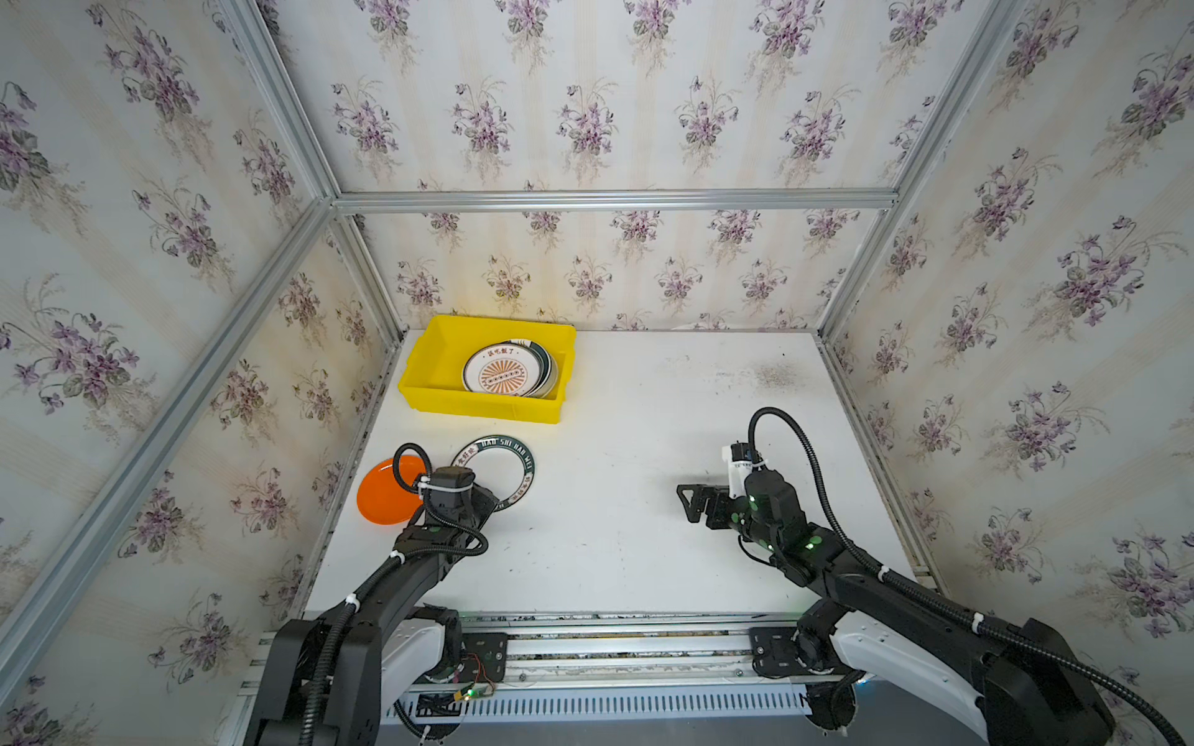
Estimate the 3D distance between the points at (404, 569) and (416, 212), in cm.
81.9
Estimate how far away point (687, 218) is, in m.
1.066
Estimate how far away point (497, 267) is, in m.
1.149
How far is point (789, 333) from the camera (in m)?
1.274
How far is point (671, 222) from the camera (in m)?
1.078
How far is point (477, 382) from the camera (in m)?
1.051
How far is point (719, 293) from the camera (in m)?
1.218
